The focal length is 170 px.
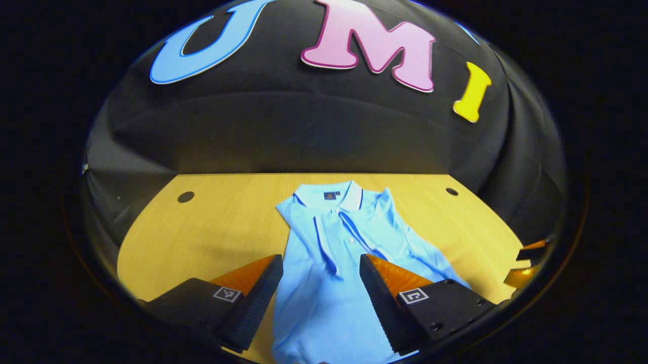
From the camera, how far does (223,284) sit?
0.233 feet

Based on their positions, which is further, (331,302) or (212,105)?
(212,105)

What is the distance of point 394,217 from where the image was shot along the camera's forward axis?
0.296 m

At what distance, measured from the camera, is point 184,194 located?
1.016 ft

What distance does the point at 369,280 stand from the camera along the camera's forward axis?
0.102 m

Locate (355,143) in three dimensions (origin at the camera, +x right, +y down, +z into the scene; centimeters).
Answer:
(8.1, -12.1, 39.3)

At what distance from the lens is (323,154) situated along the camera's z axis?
41.2cm

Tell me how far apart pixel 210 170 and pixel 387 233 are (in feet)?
1.620

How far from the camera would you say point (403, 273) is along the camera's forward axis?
3.69 inches

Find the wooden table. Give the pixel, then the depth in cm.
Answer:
[212, 227], 24.4 cm

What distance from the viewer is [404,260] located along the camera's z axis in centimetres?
21.1

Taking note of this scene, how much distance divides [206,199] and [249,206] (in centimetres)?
12.1

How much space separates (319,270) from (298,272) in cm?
3.0

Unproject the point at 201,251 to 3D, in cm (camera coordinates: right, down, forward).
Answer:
(-20.5, 12.5, 19.3)

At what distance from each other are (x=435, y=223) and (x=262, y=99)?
486 millimetres

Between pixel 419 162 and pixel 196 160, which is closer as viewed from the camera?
pixel 196 160

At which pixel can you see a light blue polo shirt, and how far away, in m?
(324, 283), 0.180 m

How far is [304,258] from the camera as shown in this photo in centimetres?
21.4

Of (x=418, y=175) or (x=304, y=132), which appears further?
(x=418, y=175)
